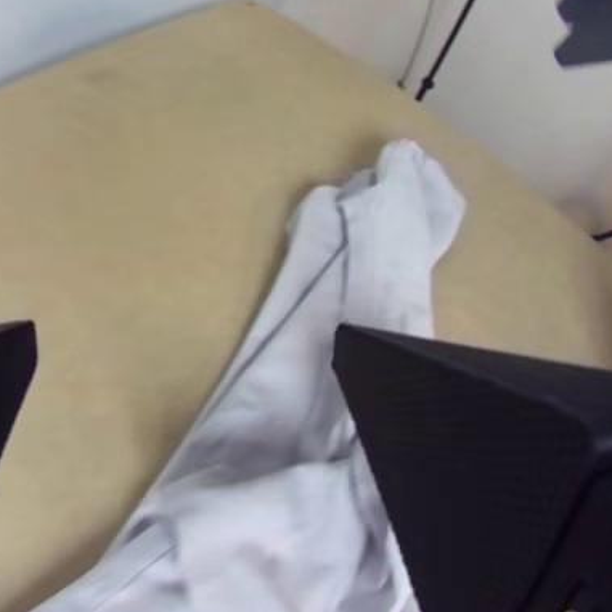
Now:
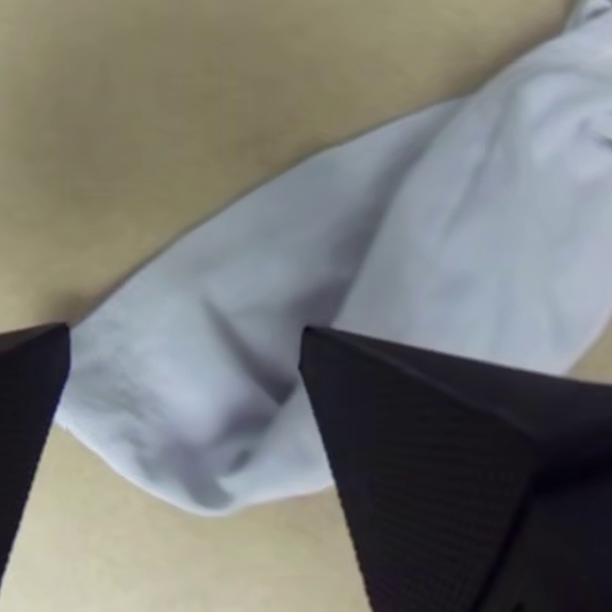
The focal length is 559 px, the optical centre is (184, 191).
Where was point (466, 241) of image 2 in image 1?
out of view
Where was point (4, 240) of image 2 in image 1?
out of view
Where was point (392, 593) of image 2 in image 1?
on the gripper
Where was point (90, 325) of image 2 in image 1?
out of view
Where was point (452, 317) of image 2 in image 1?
out of view
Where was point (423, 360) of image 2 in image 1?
on the gripper
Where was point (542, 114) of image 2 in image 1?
out of view
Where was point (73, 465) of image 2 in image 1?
out of view
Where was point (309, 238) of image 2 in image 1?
out of view
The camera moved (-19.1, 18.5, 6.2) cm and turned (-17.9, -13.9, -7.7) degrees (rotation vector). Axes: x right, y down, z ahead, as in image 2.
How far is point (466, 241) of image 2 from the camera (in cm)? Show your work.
Same point in image 1: out of view, so can't triangulate
Depth by eye ≈ 16.0 cm
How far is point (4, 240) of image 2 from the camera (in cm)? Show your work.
Same point in image 1: out of view, so can't triangulate
Depth by eye ≈ 17.3 cm
